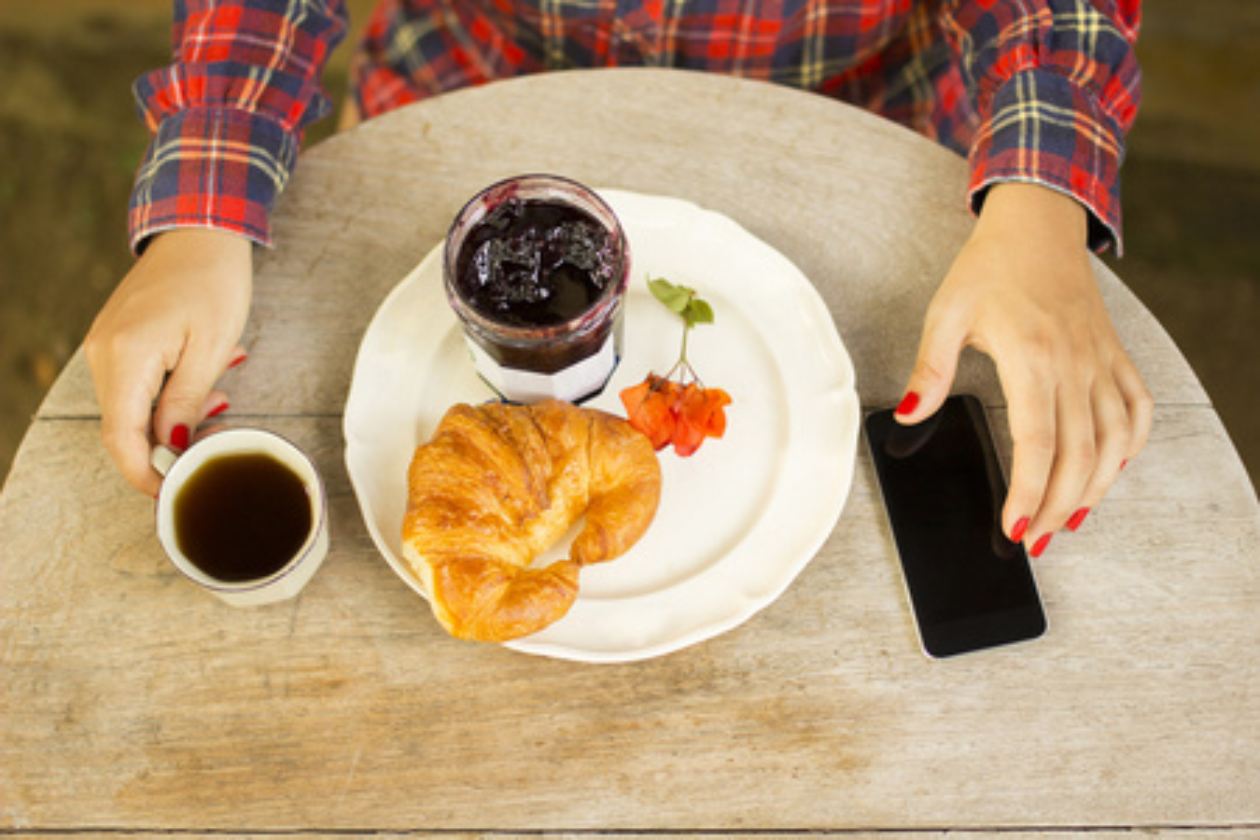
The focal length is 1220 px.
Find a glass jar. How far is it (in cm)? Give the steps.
Pixel: (539, 287)
Endpoints: (522, 177), (558, 399)
Size in pixels = √((558 − 522)² + (399 − 177)²) = 225 px
Actual size ≈ 10.8 cm
Distance from the camera = focal length × actual size ÷ size in pixels = 1220 × 10.8 ÷ 225 = 58.6 cm
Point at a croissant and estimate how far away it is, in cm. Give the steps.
Pixel: (522, 511)
Endpoints: (424, 583), (634, 429)
Size in pixels = √((634 − 424)² + (583 − 429)²) = 260 px
Actual size ≈ 12.6 cm
Distance from the camera = focal length × actual size ÷ size in pixels = 1220 × 12.6 ÷ 260 = 59.1 cm
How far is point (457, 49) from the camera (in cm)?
84.9
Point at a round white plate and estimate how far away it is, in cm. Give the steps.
Pixel: (704, 494)
Endpoints: (345, 410), (855, 449)
Size in pixels = √((855 − 345)² + (449 − 410)²) = 511 px
Actual size ≈ 27.1 cm
Distance from the camera = focal length × actual size ÷ size in pixels = 1220 × 27.1 ÷ 511 = 64.7 cm
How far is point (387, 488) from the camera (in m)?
0.633
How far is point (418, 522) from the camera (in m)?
0.576
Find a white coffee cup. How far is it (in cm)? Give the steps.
Pixel: (194, 469)
Endpoints: (163, 446), (303, 586)
Size in pixels = √((303 − 163)² + (586 − 446)²) = 198 px
Actual size ≈ 9.8 cm
Distance from the camera = focal length × actual size ÷ size in pixels = 1220 × 9.8 ÷ 198 = 60.4 cm
